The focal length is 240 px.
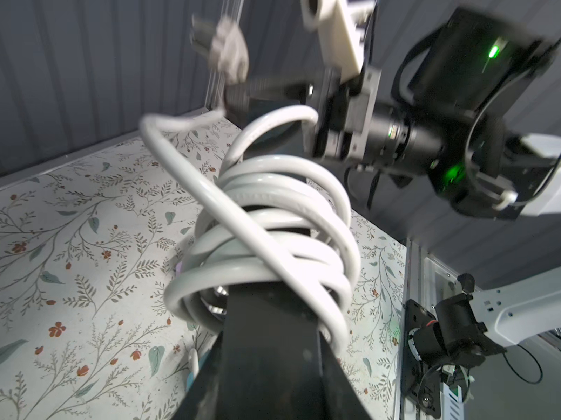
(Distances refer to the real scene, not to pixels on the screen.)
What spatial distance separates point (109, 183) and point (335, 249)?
0.493 m

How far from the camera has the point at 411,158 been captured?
0.715 feet

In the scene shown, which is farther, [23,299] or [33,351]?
[23,299]

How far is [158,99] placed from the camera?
58.4cm

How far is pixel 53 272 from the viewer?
31.4 cm

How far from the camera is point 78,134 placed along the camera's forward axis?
0.455m

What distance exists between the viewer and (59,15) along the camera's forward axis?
33.4 centimetres

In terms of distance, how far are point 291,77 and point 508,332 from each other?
17.28 inches

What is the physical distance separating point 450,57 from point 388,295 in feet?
1.574

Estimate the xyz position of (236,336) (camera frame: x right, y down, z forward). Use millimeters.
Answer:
(-13, 36, 70)

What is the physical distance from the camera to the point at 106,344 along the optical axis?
29.2cm

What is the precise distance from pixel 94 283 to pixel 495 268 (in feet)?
2.958

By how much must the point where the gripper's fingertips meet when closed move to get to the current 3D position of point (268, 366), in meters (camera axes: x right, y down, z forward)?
(0.001, -0.009, -0.028)

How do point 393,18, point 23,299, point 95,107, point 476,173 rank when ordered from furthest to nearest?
point 393,18
point 95,107
point 23,299
point 476,173

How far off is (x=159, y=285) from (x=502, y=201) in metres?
0.422

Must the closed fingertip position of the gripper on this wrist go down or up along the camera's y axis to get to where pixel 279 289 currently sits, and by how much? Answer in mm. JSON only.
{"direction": "up", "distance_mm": 26}

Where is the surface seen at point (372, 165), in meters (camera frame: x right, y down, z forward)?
(0.082, -0.038, 0.218)

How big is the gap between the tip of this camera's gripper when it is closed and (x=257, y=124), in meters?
0.088

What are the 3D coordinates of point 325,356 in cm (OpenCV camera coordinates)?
(1.4, 4.3, 7.4)

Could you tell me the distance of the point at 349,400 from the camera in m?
0.061

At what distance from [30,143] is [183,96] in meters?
0.365

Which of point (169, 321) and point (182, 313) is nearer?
point (182, 313)

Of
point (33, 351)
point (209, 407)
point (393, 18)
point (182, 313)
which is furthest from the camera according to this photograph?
point (393, 18)

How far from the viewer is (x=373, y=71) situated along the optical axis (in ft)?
0.553

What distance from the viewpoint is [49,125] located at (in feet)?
1.316

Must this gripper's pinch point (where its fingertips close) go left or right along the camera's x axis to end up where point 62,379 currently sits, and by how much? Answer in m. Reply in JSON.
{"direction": "left", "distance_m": 0.245}

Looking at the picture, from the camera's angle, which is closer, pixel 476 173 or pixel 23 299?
pixel 476 173
